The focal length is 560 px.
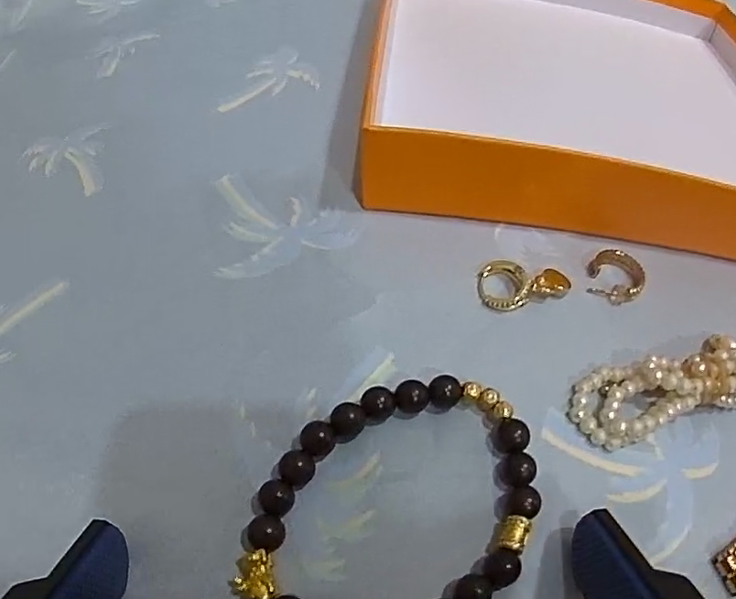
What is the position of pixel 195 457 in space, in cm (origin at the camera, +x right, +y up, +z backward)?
(-3.9, -3.6, -12.1)

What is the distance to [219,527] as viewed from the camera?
0.111m

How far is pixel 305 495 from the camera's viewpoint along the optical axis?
11.7 centimetres

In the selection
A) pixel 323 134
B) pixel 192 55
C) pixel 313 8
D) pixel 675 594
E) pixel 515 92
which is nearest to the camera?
pixel 675 594

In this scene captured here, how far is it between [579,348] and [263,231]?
0.319ft

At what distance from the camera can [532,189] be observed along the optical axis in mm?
160

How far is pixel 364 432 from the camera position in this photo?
0.127 meters

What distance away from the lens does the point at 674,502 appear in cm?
11.6

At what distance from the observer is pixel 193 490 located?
0.380 feet

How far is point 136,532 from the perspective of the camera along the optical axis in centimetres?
10.9

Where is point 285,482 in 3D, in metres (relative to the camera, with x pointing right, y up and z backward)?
(-0.018, -0.039, -0.115)

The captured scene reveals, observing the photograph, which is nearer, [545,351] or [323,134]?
[545,351]

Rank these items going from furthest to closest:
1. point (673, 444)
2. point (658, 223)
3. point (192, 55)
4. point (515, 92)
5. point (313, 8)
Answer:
1. point (313, 8)
2. point (192, 55)
3. point (515, 92)
4. point (658, 223)
5. point (673, 444)

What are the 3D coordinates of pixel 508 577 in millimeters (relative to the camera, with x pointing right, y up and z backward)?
(29, -55, -102)

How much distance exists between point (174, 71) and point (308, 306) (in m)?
0.154

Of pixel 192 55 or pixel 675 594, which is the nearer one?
pixel 675 594

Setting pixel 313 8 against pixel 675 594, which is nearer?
pixel 675 594

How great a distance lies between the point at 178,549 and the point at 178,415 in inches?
1.30

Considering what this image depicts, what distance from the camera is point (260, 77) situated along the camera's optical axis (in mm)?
228

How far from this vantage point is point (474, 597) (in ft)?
0.323

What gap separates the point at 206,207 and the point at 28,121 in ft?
0.399

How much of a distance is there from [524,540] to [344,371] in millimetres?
59

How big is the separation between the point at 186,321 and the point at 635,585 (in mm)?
123
